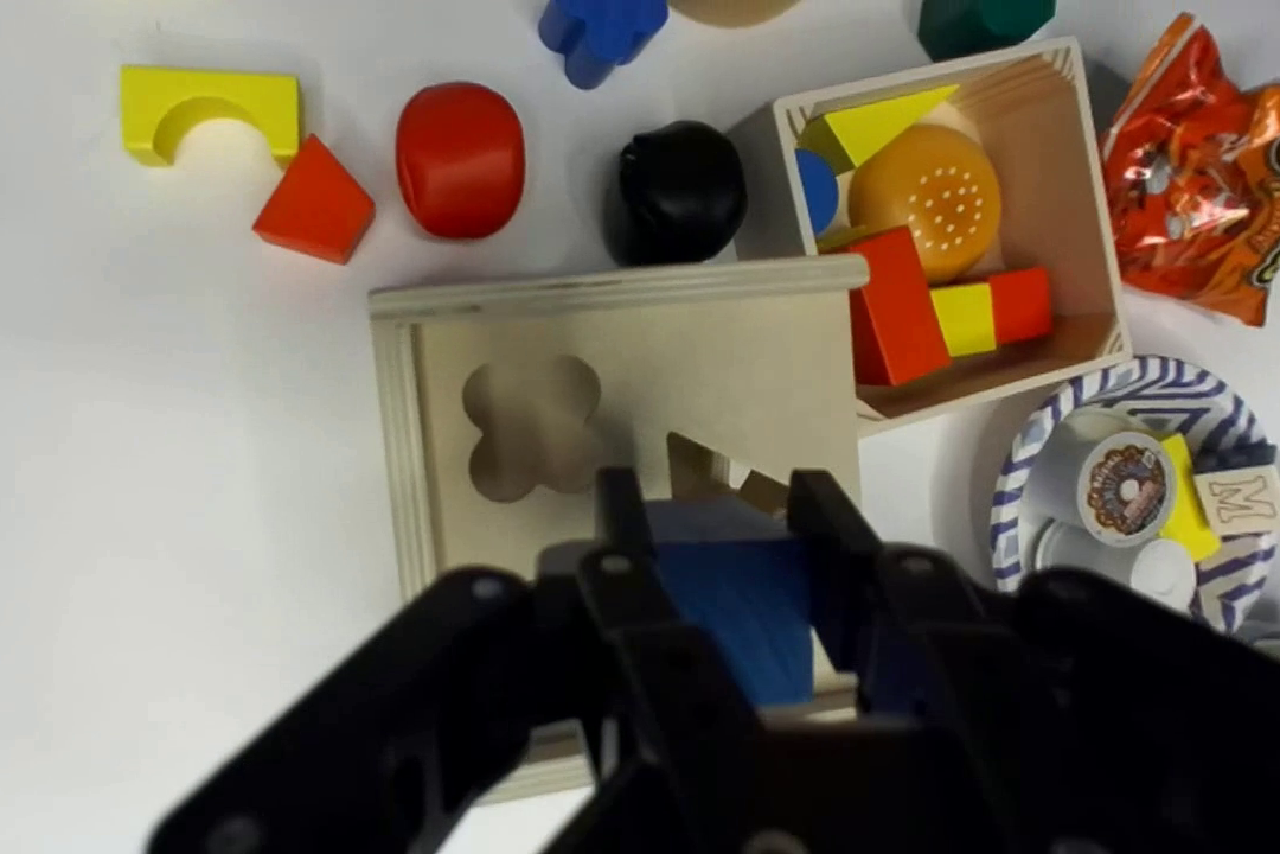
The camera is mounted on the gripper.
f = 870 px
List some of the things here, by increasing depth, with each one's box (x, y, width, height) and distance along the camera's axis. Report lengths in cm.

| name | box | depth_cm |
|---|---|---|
| wooden shape sorter box | [370, 255, 498, 542] | 23.7 |
| yellow arch block | [121, 66, 179, 101] | 30.9 |
| red block | [254, 135, 121, 130] | 31.2 |
| black round object | [604, 121, 144, 145] | 33.0 |
| red block | [845, 228, 106, 157] | 35.4 |
| orange toy fruit | [849, 125, 152, 160] | 37.7 |
| red block | [987, 267, 65, 78] | 37.8 |
| striped paper bowl | [990, 356, 286, 277] | 40.2 |

